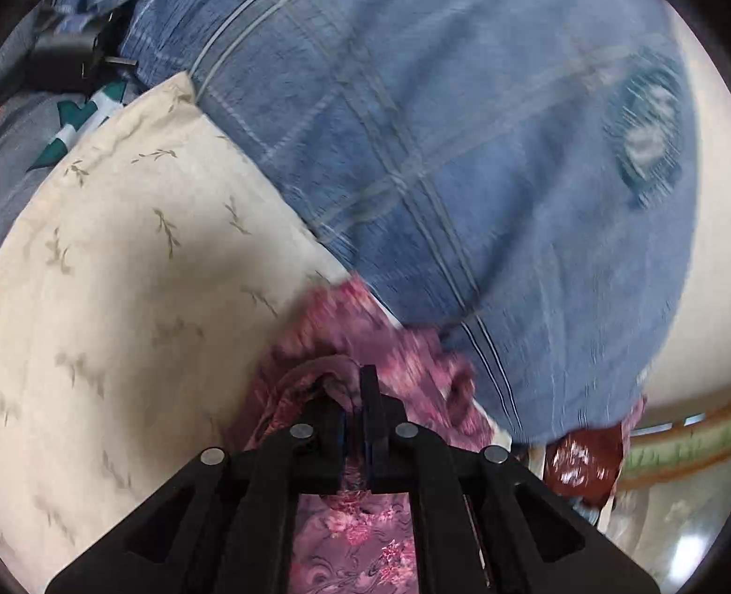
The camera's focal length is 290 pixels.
Q: Depth to the shiny dark red crumpled bag located at (584, 457), please. I need it in inches.
A: 19.5 in.
Q: What is the distance between the camera and the surface at (509, 107)? I need it in inches.
A: 4.8 in.
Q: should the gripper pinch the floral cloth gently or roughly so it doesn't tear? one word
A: gently
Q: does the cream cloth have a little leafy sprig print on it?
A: yes, small leafy sprigs
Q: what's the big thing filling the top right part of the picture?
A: faded blue denim fabric
Q: quick q: the surface at (463, 369) farther from cam than the surface at (425, 526)? True or false?
A: True.
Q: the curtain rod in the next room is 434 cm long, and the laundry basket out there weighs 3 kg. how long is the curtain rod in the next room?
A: 434 cm
